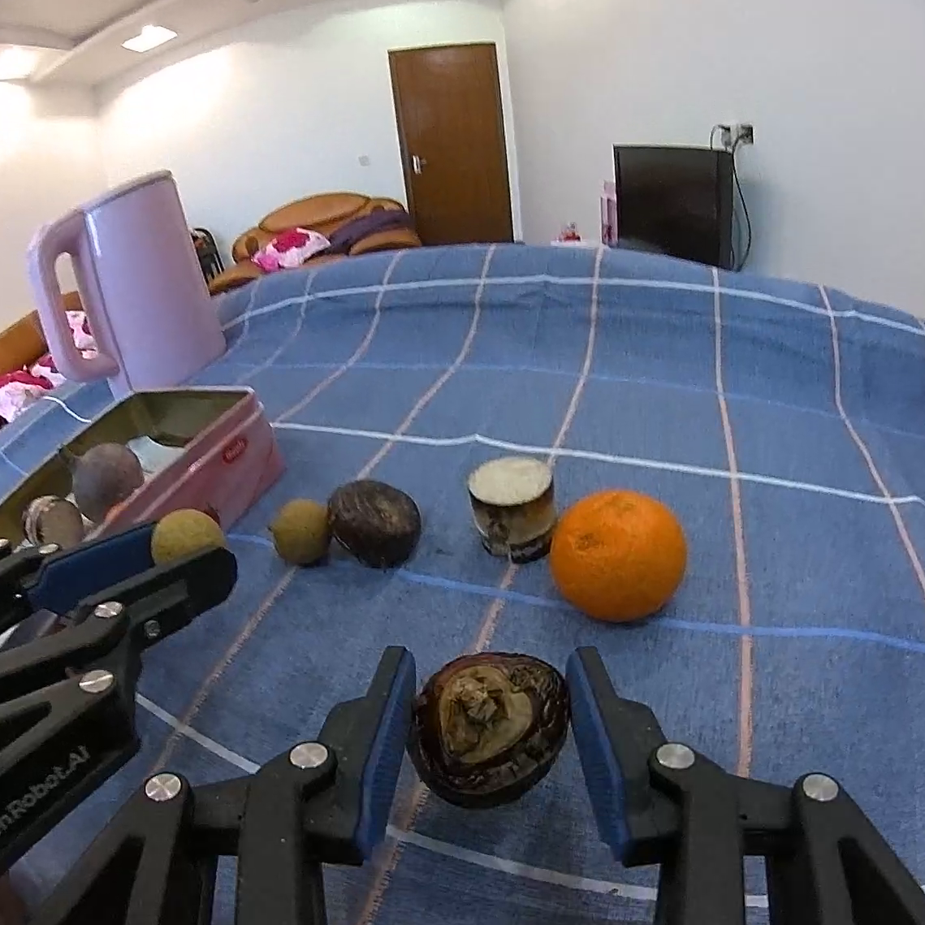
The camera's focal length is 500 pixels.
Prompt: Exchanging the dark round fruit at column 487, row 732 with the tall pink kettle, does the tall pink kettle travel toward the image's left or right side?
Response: right

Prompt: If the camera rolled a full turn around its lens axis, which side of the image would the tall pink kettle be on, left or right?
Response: left

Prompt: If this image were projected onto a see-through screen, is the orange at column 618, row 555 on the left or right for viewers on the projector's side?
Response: right

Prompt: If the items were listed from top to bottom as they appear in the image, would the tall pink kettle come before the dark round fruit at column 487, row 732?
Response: yes

